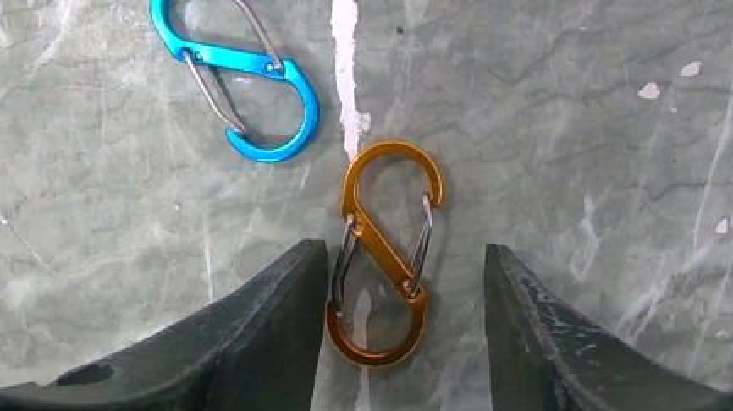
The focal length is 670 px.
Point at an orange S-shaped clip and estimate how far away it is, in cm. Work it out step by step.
Position in the image: (405, 276)
Edges: (368, 365), (400, 141)
Apparent size = √((400 - 368)² + (365 - 141)²) = 226 px
Actual size ≈ 5.2 cm
Depth = focal length × actual size / apparent size = 670 × 5.2 / 226 = 15.4 cm
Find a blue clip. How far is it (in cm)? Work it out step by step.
Position in the image: (266, 65)
Edges: (198, 83), (266, 38)
Apparent size = √((266 - 198)² + (83 - 38)²) = 82 px
Actual size ≈ 1.9 cm
Depth = focal length × actual size / apparent size = 670 × 1.9 / 82 = 15.5 cm
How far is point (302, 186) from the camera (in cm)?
15.5
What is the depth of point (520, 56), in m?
0.153
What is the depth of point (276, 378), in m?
0.105
